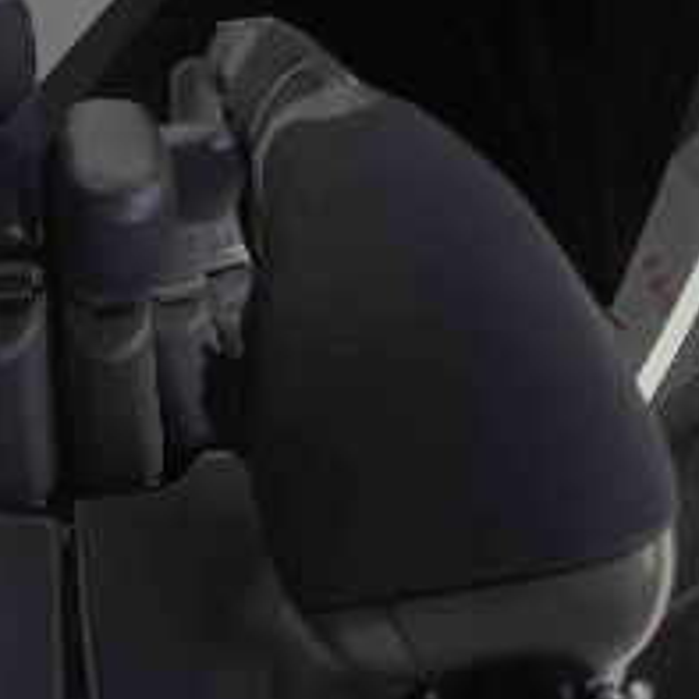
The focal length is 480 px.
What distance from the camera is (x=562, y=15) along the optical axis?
80.9cm

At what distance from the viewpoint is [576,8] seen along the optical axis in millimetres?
805

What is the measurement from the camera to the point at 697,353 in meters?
2.188

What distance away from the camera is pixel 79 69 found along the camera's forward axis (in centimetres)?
32.2

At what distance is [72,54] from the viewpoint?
0.952 feet
